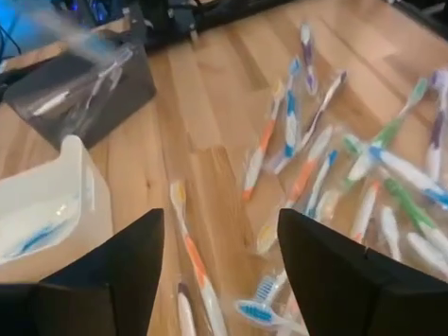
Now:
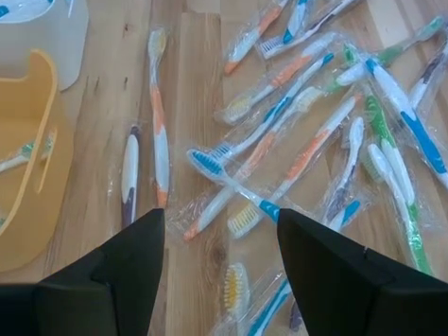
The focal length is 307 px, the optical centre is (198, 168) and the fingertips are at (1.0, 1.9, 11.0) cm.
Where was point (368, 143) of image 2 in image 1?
[405, 233]
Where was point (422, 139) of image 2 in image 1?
out of view
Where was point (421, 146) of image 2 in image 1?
out of view
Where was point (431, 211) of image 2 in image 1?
out of view
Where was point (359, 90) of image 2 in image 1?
[375, 178]
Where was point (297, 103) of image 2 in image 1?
[320, 212]
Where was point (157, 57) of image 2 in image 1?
[181, 207]
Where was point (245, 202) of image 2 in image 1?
out of view
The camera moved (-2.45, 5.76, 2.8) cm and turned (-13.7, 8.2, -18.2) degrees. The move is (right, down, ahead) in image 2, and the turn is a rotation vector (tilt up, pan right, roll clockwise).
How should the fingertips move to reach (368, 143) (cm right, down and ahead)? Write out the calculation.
In image 1: (405, 233)
Lens distortion: small
With the camera's turn undone = (405, 233) rotated by (13.7, -8.2, 18.2) degrees = (325, 205)
Parallax in y = 205 - 143 = 62 px
Pixels from centre = 205 - 168 = 37 px
Depth = (focal length · move down - pixels from centre · move ahead) / parallax = (307 · 5.76 - 37 · 2.8) / 62 = (1768.32 - 103.6) / 62 = 1664.72 / 62 = 26.9 cm
Right of the camera = (x - centre x) · depth / focal length = (368 - 198) · 26.9 / 307 = 14.9 cm
Down from the camera = (y - centre y) · depth / focal length = (143 - 168) · 26.9 / 307 = -2.2 cm
Offset = (right, down, depth) - fingertips = (14.9, -2.2, 26.9) - (1.0, 1.9, 11.0) = (13.9, -4.1, 15.9) cm
Between the fingers? no
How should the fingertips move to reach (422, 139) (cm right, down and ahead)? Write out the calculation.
In image 1: out of view, so can't triangulate
Depth by eye ≈ 26.0 cm
Right of the camera ≈ 19.2 cm
Down from the camera ≈ -2.5 cm
Offset = (right, down, depth) - fingertips = (19.2, -2.5, 26.0) - (1.0, 1.9, 11.0) = (18.2, -4.4, 15.0) cm
Between the fingers? no
